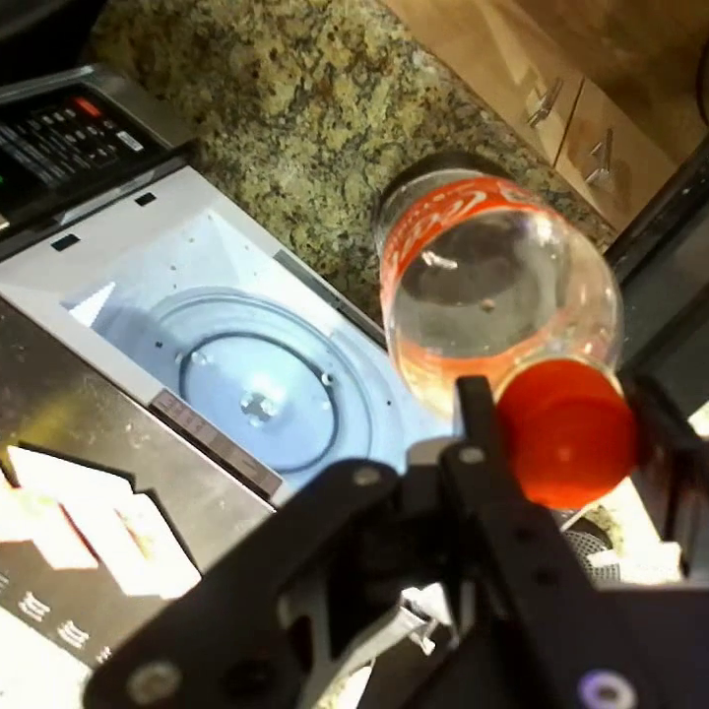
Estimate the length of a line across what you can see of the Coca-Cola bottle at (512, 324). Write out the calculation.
Physical size ≈ 6.9 cm
Endpoints: (434, 412), (588, 241)
Size in the image = √((588 - 434)² + (412 - 241)²) = 230 px
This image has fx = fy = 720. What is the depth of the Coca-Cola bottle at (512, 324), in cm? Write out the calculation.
Distance from the camera = focal length · physical size / size in the image = 720 · 6.9 / 230 = 21.6 cm
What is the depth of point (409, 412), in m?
0.691
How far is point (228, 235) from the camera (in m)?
0.665
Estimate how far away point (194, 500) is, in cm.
47.4
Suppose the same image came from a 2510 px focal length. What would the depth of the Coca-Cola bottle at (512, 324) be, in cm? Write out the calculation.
Distance from the camera = focal length · physical size / size in the image = 2510 · 6.9 / 230 = 75.3 cm
